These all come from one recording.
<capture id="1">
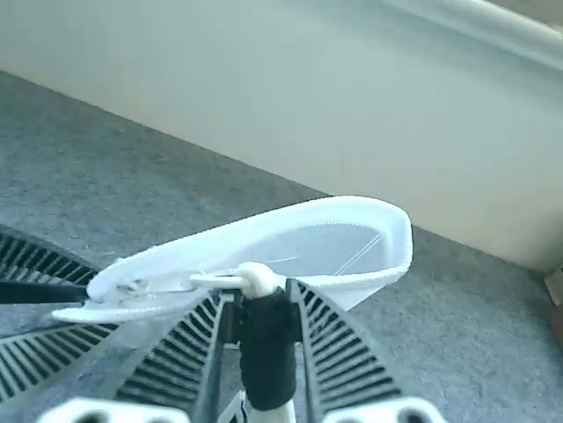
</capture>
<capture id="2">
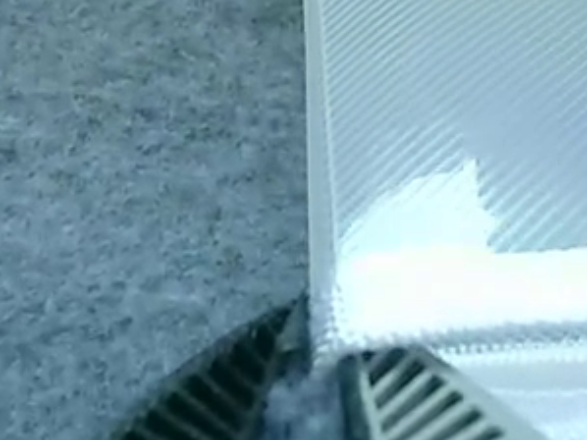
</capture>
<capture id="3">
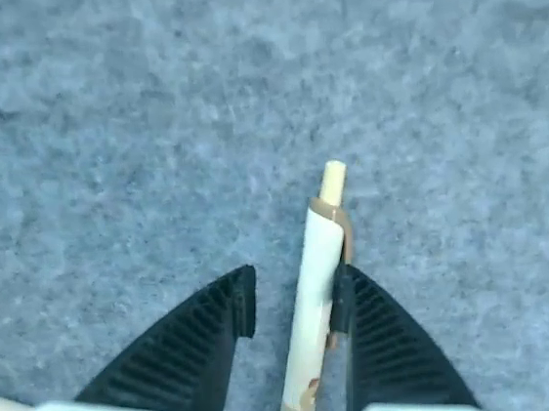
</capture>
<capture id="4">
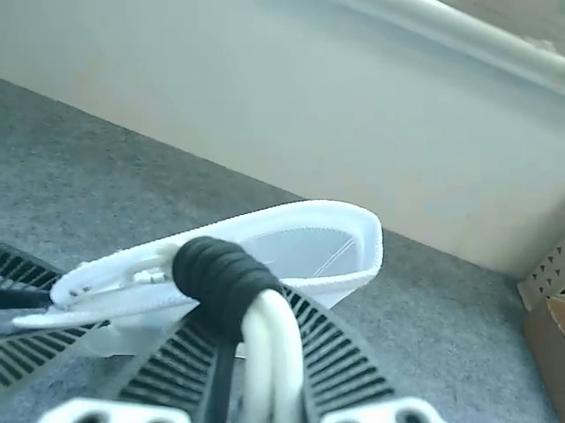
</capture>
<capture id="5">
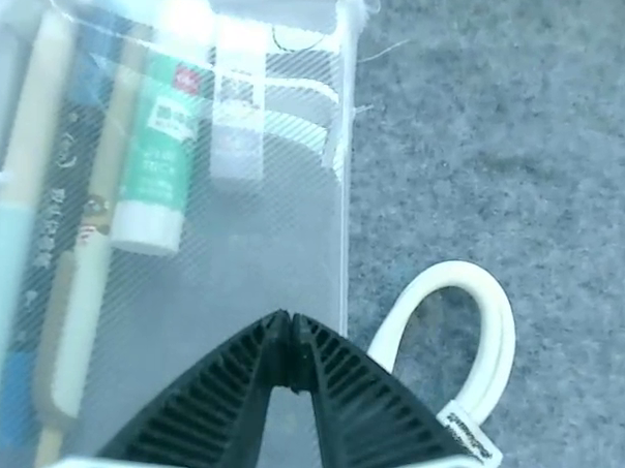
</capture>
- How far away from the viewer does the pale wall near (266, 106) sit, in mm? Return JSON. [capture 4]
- {"value_mm": 488}
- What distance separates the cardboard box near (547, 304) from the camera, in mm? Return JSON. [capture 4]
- {"value_mm": 456}
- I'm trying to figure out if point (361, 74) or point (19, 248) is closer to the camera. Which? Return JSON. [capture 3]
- {"value": "point (361, 74)"}
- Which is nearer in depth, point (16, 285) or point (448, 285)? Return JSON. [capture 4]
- {"value": "point (16, 285)"}
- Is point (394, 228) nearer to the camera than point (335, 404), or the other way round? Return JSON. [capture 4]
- {"value": "point (335, 404)"}
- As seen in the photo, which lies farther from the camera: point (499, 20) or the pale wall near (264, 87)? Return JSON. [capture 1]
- {"value": "pale wall near (264, 87)"}
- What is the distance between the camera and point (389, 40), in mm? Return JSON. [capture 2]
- {"value_mm": 215}
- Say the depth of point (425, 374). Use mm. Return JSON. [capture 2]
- {"value_mm": 108}
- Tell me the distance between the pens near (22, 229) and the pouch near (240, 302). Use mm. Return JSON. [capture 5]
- {"value_mm": 63}
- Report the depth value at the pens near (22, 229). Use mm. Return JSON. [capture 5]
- {"value_mm": 131}
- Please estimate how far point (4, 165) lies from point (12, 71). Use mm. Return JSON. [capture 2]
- {"value_mm": 30}
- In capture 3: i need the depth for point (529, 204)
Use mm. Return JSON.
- {"value_mm": 116}
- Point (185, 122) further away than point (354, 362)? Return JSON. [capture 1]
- {"value": true}
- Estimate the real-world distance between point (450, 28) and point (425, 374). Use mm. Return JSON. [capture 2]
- {"value_mm": 128}
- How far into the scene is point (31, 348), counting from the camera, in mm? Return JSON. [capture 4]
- {"value_mm": 129}
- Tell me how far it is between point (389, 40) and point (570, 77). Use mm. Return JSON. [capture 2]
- {"value_mm": 44}
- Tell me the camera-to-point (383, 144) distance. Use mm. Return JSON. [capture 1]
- {"value_mm": 496}
